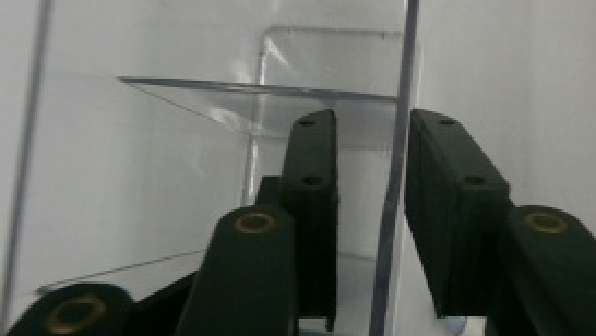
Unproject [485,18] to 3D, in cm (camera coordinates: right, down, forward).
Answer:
(6.7, -5.3, 16.4)

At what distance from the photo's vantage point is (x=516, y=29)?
0.529 ft

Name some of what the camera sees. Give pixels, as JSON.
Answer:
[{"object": "clear box", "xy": [204, 129]}]

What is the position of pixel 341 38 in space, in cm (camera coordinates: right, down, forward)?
(1.7, -4.9, 17.7)

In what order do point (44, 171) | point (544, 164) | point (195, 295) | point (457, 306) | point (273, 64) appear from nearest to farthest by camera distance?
point (195, 295) → point (457, 306) → point (544, 164) → point (273, 64) → point (44, 171)

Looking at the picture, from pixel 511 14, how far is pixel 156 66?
137 millimetres

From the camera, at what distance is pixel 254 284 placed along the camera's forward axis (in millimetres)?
64

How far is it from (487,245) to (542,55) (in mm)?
109

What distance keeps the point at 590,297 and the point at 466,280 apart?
2.7cm

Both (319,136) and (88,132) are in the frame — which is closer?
(319,136)

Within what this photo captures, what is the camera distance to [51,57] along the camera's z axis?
207 mm

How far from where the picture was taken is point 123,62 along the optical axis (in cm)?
19.9

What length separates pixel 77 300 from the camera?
6.6 centimetres

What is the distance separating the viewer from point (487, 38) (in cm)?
16.3

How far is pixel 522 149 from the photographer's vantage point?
0.158m

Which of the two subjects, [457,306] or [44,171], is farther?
[44,171]

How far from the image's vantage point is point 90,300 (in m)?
0.066

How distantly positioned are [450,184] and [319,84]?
4.16 inches
